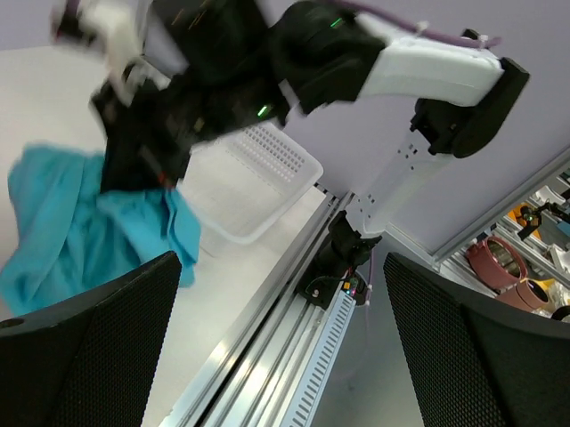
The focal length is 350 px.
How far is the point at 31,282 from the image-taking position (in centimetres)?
29.4

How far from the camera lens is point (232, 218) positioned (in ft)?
2.22

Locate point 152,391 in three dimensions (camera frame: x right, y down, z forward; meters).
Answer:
(-0.166, 0.217, 0.426)

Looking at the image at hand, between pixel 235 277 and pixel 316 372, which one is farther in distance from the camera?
pixel 235 277

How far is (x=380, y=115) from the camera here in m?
0.81

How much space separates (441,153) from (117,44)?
15.22 inches

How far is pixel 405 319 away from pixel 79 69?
0.89 metres

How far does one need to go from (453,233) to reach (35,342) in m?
0.94

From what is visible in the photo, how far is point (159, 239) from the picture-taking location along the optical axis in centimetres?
34.5

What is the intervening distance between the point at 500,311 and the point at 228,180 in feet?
2.27

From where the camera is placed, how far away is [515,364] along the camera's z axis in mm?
67

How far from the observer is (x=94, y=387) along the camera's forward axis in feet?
0.28

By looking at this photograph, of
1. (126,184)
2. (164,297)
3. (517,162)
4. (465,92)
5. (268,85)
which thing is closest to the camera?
(164,297)

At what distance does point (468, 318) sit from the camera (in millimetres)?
84

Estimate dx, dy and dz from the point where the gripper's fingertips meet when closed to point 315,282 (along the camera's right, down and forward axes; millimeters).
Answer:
(57, 104, 505)

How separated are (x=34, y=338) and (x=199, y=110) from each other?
0.801ft

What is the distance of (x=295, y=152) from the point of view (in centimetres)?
77.3

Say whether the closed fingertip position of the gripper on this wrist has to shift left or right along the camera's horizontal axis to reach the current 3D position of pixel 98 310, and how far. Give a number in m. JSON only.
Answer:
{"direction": "left", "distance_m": 0.046}

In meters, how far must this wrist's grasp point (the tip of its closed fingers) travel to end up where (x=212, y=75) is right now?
0.16

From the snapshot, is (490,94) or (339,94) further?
(490,94)

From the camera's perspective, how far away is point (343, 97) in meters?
0.29

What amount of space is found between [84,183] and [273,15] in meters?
0.67

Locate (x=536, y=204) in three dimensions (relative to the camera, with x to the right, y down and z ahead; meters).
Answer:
(0.876, -0.044, 1.202)

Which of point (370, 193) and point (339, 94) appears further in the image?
point (370, 193)

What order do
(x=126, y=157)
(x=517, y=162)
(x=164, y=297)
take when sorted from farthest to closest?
(x=517, y=162) > (x=126, y=157) > (x=164, y=297)

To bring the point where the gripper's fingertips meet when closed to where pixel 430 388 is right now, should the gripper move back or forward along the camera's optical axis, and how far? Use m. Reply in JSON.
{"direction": "back", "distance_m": 0.043}

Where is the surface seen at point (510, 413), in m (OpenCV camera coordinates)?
(0.046, 0.041, 0.071)
